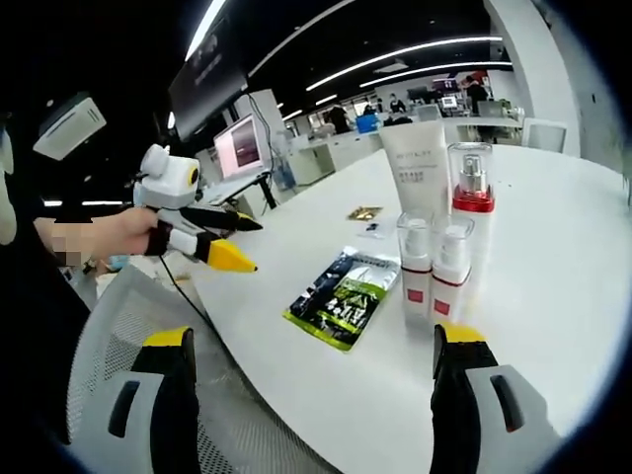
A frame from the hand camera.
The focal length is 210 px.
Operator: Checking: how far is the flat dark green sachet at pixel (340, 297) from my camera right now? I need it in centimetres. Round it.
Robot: 27
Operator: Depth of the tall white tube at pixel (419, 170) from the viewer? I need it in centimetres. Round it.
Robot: 16
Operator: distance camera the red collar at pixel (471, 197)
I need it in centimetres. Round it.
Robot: 13
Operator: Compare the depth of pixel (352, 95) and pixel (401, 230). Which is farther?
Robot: pixel (352, 95)
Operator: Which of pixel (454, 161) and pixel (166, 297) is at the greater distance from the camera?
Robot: pixel (166, 297)
